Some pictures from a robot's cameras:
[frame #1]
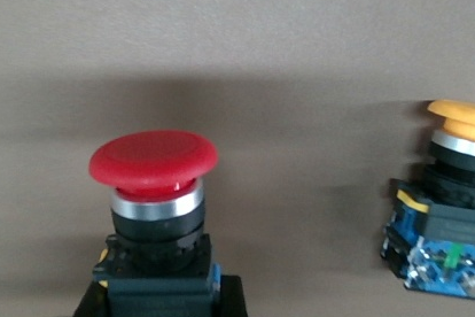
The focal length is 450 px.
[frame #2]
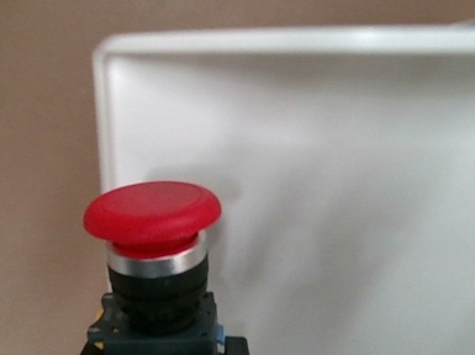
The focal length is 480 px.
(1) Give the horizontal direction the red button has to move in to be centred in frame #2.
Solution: Right.
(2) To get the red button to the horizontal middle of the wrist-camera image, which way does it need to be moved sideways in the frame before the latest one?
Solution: Right.
